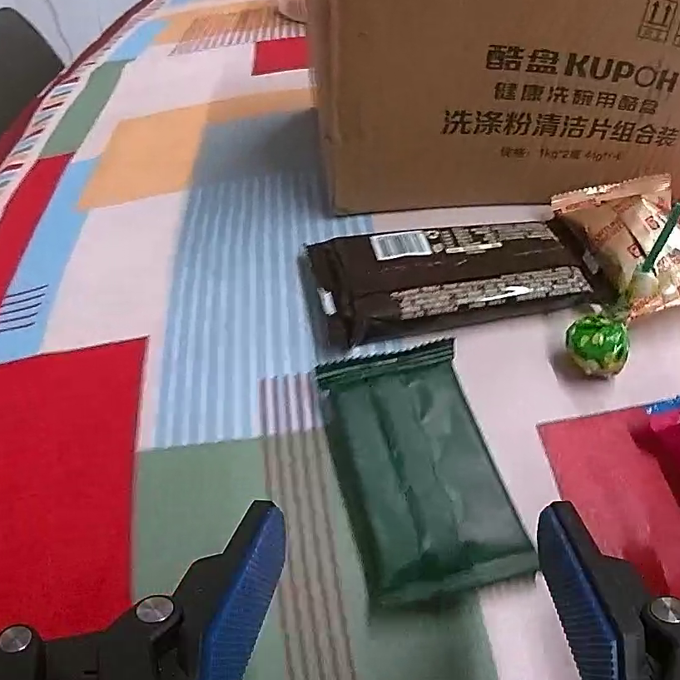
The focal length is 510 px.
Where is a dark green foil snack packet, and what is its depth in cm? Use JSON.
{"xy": [438, 526], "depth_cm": 15.0}
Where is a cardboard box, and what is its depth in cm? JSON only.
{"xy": [493, 57], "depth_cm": 17.9}
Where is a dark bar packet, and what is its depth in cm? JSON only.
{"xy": [382, 285], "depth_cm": 19.7}
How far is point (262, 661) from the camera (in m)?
0.130
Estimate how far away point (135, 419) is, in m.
0.173
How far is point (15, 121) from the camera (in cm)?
32.6
